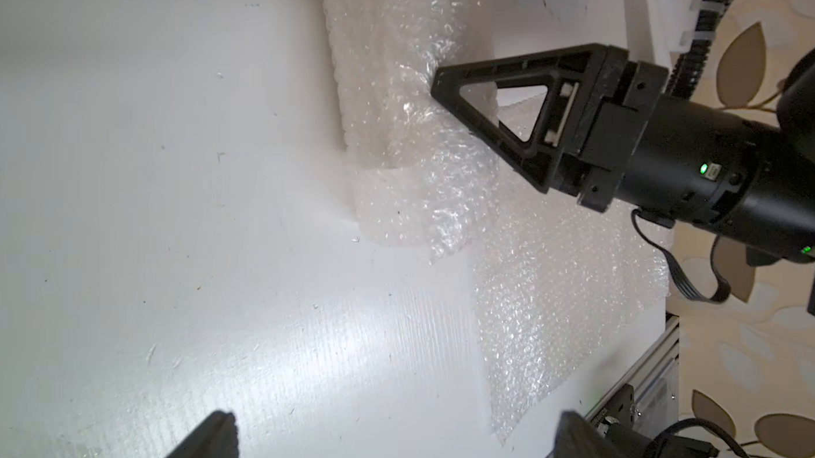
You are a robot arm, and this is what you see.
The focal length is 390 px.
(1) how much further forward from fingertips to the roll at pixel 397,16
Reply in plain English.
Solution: Along the gripper's pointing direction, the roll at pixel 397,16 lies ahead of the fingertips by 18.0cm.
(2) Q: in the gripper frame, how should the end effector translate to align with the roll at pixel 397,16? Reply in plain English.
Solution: Lining up the fingers on the roll at pixel 397,16 means moving them 0.1cm to the right and 8.0cm up.
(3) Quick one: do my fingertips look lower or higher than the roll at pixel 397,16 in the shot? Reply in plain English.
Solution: In the shot, the fingertips appear lower than the roll at pixel 397,16.
